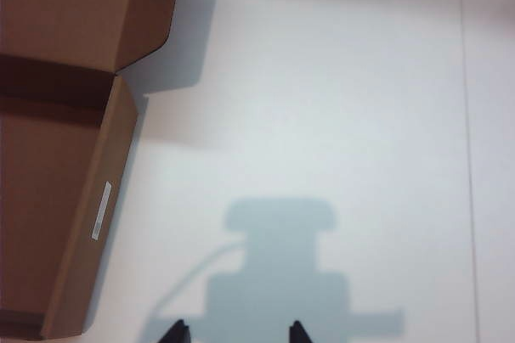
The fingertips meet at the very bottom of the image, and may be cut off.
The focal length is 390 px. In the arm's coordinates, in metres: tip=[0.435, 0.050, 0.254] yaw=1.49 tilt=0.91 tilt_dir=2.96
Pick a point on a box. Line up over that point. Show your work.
Box: at (69, 35)
Where the gripper would land: (230, 331)
Offset right in the picture ≈ -0.134 m
Offset up in the picture ≈ 0.208 m
Picture right, in the arm's axes = (cos(yaw), sin(yaw)) = (cos(1.49), sin(1.49)) = (0.081, 0.997)
Picture up, in the arm's axes = (-sin(yaw), cos(yaw)) = (-0.997, 0.081)
Move = offset right × picture right + offset up × picture up = -0.134 × (0.081, 0.997) + 0.208 × (-0.997, 0.081) = (-0.218, -0.117) m
Goal = tip + move = (0.435, 0.050) + (-0.218, -0.117) = (0.217, -0.067) m
Distance to move = √((-0.218)² + (-0.117)²) = 0.247 m
Lined up before the move (within 0.02 m)? 0.247 ≥ 0.02, so no
